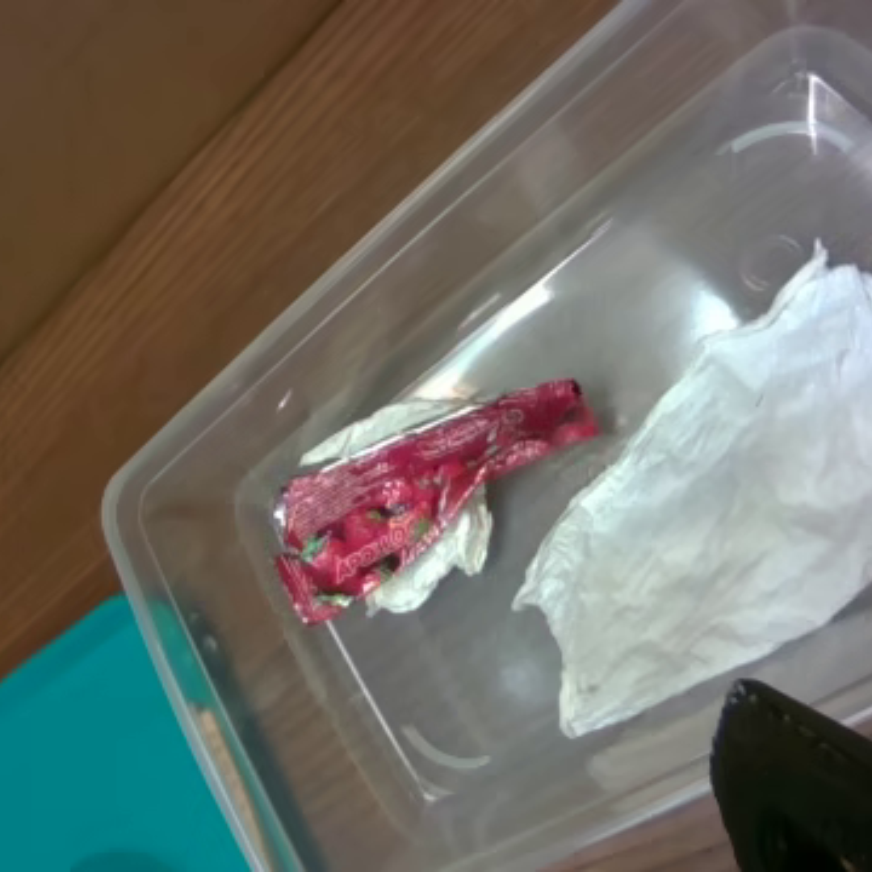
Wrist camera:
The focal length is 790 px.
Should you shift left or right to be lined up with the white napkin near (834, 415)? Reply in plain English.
The answer is right.
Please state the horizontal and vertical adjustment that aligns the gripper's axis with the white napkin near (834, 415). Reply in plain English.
Move the gripper 167 mm right and 32 mm down.
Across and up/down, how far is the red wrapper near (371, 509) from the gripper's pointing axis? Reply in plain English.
The sideways and vertical offset from the gripper's axis to the red wrapper near (371, 509) is 13 mm right and 87 mm down.
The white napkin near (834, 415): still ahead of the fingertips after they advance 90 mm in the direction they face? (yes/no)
yes
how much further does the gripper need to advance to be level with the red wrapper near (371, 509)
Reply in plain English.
Approx. 202 mm.
